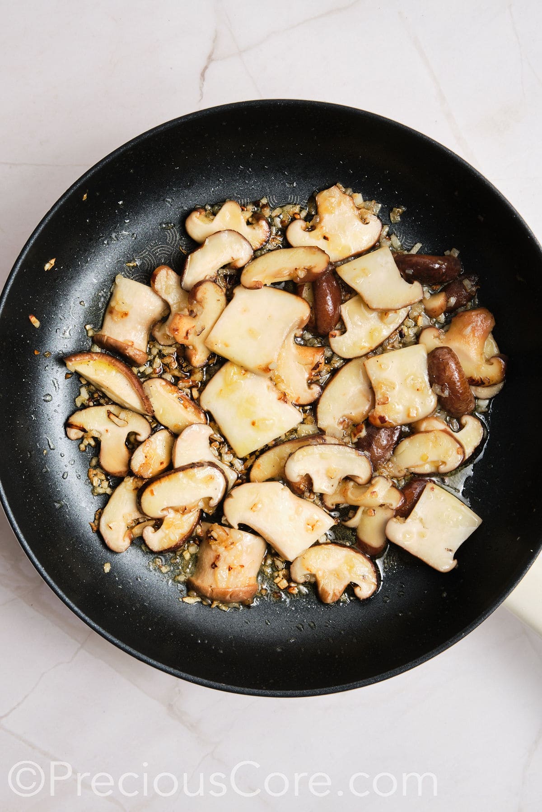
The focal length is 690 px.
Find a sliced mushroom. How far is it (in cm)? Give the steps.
Location: (277, 516)
Opposite edges: (227, 495), (323, 534)
Apparent size = sqrt((323 - 227)^2 + (534 - 495)^2) = 104 px
True size ≈ 5.0 cm
Depth = focal length * true size / apparent size = 690 * 5.0 / 104 = 33.2 cm
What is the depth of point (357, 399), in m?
0.347
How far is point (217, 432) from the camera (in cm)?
34.8
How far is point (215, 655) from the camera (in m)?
0.352
